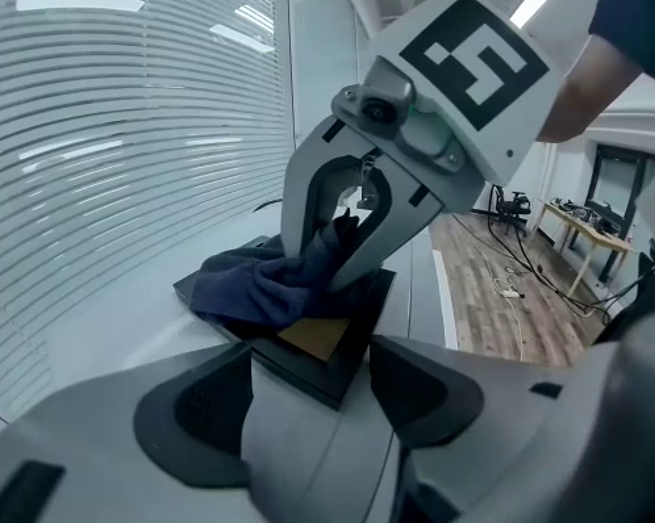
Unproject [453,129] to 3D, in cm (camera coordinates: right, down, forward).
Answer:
(7.9, -7.8, 9.6)

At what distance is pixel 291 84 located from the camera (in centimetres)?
56.4

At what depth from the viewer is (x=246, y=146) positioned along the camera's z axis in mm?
492

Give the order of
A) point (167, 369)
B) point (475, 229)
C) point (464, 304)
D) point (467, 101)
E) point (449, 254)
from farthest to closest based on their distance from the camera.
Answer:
point (475, 229), point (449, 254), point (464, 304), point (467, 101), point (167, 369)

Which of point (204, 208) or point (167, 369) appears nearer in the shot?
point (167, 369)

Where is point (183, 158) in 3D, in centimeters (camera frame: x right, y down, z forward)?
(-31.3, -22.2, 32.9)

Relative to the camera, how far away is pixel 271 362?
0.351 feet

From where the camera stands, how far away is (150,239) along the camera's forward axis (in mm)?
308

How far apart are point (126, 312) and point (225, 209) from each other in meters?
0.410

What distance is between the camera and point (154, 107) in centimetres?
22.8

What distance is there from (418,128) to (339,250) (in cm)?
9.4

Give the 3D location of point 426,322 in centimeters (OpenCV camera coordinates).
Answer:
(7.5, 4.7, 14.2)

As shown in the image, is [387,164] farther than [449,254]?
No

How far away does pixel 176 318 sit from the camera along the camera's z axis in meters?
0.137

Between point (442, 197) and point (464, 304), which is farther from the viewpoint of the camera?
point (464, 304)

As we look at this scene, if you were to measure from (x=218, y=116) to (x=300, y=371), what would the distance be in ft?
1.862

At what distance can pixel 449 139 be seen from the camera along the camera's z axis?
10.1 centimetres

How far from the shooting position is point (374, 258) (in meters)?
0.137

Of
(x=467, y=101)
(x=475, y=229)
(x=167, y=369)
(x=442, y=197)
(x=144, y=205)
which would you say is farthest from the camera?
(x=475, y=229)

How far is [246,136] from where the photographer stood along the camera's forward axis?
0.479 metres

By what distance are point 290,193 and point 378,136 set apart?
7.2 cm

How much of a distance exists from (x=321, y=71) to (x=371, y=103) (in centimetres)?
107.9

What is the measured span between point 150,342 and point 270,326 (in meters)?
0.098
